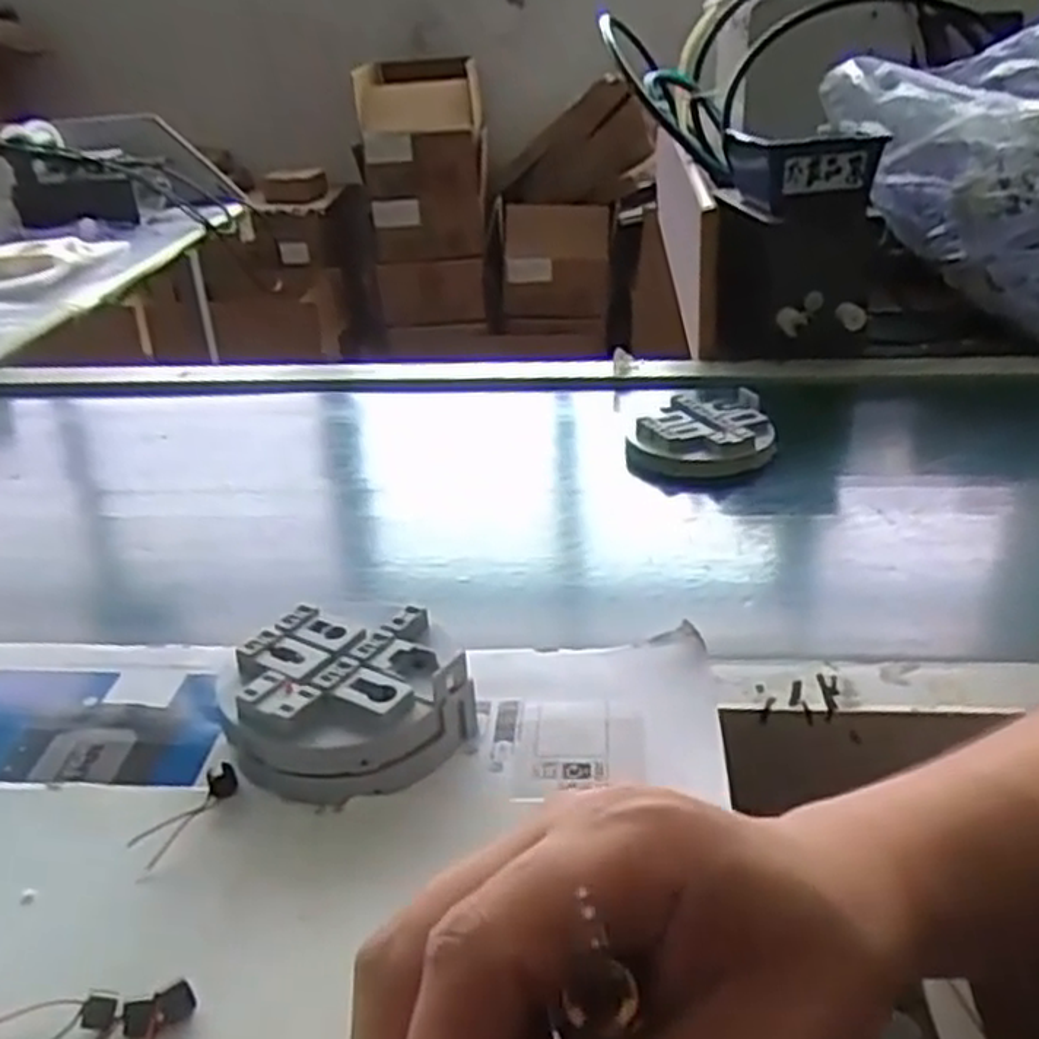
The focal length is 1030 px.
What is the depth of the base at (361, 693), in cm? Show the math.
Endpoints: (217, 704), (475, 704)
True size ≈ 11.3 cm
Size in pixels = 475 − 217 = 258 px
Distance = focal length × true size / size in pixels = 1030 × 11.3 / 258 = 45.1 cm
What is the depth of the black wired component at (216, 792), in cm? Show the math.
Endpoints: (131, 847), (226, 761)
True size ≈ 5.1 cm
Size in pixels = √((226 − 131)² + (847 − 761)²) = 128 px
Distance = focal length × true size / size in pixels = 1030 × 5.1 / 128 = 41.0 cm
